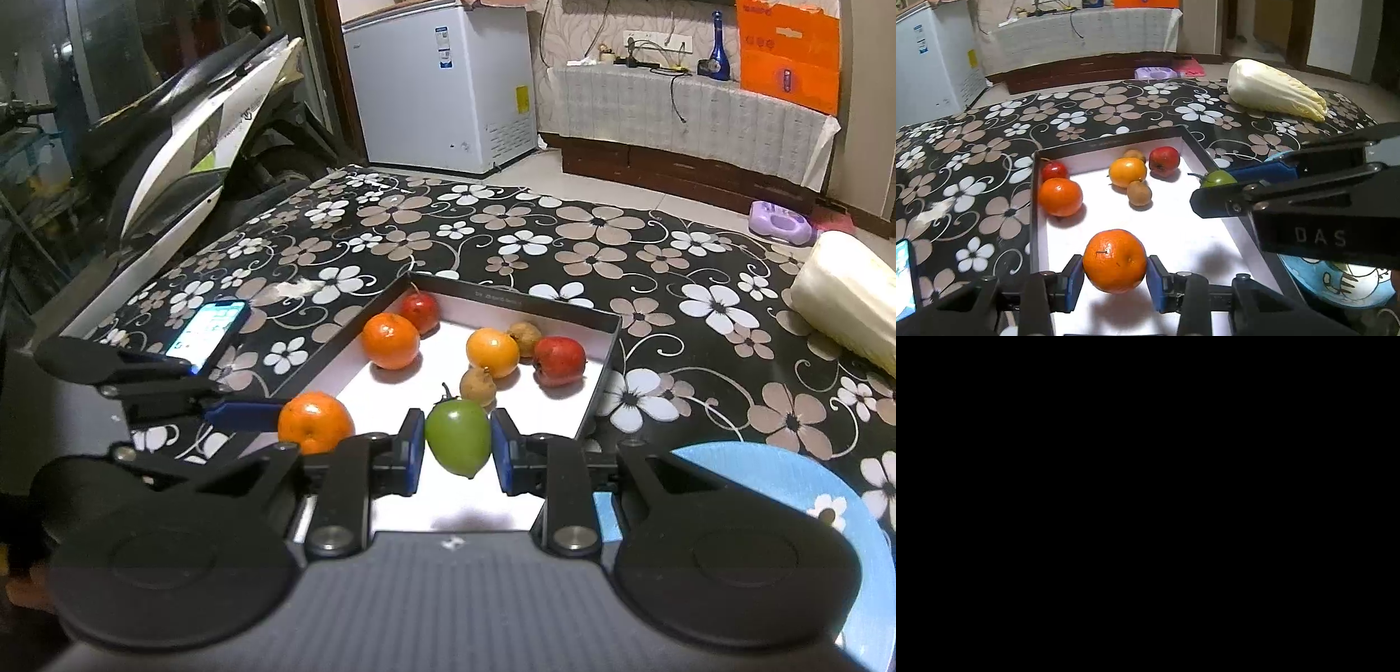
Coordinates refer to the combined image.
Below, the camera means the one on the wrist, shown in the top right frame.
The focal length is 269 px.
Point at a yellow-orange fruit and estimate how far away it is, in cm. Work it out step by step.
Location: (1128, 171)
Edges: (1110, 178), (1143, 163)
Apparent span = sqrt((1143 - 1110)^2 + (178 - 163)^2) = 36 px
True span ≈ 3.7 cm
Distance = focal length * true span / apparent span = 269 * 3.7 / 36 = 27.6 cm
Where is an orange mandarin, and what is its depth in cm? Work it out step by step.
Location: (1115, 261)
Edges: (1083, 267), (1147, 255)
Apparent span = sqrt((1147 - 1083)^2 + (267 - 255)^2) = 65 px
True span ≈ 3.5 cm
Distance = focal length * true span / apparent span = 269 * 3.5 / 65 = 14.5 cm
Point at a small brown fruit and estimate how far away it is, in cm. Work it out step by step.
Location: (1138, 193)
Edges: (1139, 181), (1139, 209)
Apparent span = 209 - 181 = 28 px
True span ≈ 2.7 cm
Distance = focal length * true span / apparent span = 269 * 2.7 / 28 = 25.9 cm
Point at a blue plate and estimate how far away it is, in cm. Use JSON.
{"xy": [1331, 286], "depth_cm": 17.5}
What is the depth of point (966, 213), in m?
0.282
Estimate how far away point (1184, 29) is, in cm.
175.1
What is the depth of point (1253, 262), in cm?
19.8
